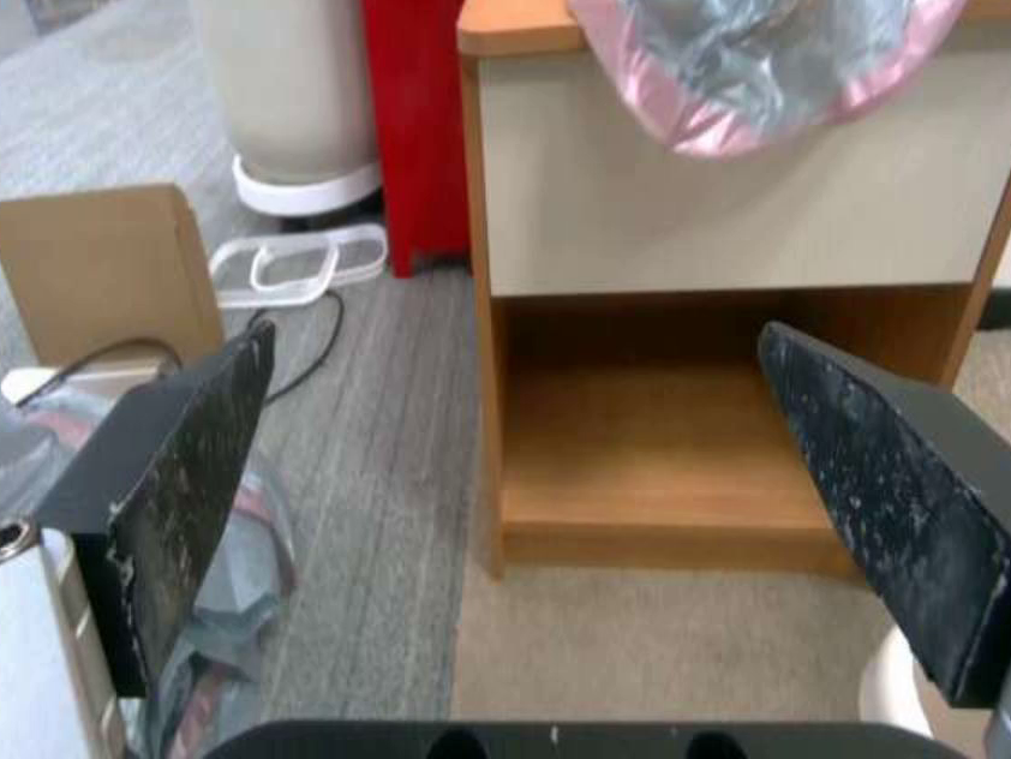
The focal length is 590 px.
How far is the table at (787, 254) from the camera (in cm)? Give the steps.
Physical size ≈ 38.3 cm
Opposite edges: (476, 250), (1001, 257)
Size in the image = √((1001 − 476)² + (257 − 250)²) = 525 px
Depth = focal length × physical size ÷ size in the image = 590 × 38.3 ÷ 525 = 43.0 cm
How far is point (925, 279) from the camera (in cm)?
43.4
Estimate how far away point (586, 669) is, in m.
0.56
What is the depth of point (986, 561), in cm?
7.0
